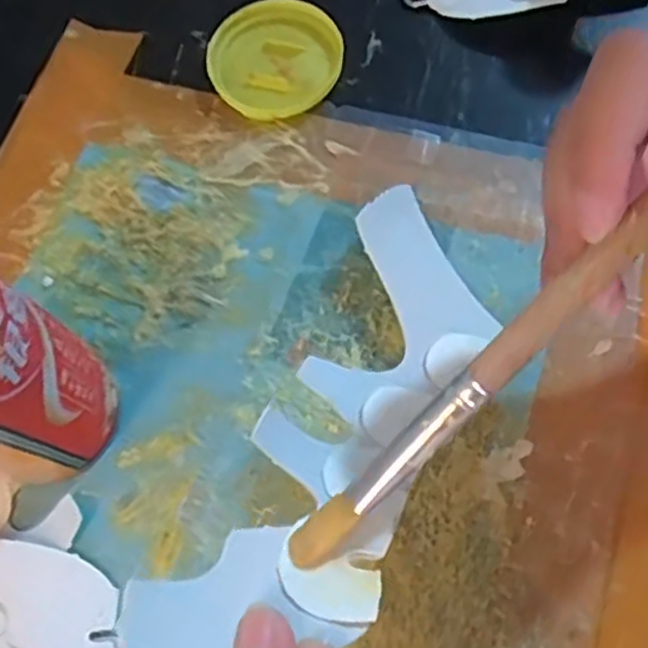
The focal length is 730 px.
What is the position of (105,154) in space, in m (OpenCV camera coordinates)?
(-0.106, -0.083, 0.357)

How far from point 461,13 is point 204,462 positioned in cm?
24.8

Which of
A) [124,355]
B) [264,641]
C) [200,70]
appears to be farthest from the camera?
[200,70]

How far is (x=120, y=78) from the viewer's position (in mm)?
375

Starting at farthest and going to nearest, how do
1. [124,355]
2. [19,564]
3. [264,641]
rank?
[124,355] → [19,564] → [264,641]

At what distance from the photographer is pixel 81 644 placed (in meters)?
0.285

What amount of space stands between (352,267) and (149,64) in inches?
6.20

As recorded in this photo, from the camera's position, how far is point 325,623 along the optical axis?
0.183 meters

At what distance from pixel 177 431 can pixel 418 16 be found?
0.237m

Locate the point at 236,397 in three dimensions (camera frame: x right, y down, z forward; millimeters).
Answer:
(-38, 32, 315)

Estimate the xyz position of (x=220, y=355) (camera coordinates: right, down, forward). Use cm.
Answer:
(-4.6, 1.4, 32.2)

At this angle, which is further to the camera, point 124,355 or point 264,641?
point 124,355

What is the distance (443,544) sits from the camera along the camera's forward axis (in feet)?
0.940

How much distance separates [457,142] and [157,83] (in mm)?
155

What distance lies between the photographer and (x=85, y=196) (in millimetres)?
353

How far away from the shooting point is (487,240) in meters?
0.327

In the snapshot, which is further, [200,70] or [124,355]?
[200,70]

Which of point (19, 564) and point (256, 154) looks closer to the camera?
point (19, 564)

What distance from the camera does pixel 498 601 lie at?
27.8cm

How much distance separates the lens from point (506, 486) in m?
0.293

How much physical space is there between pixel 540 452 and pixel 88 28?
1.022 feet

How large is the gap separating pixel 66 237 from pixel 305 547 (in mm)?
217

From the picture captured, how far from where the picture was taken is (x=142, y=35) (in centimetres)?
38.3
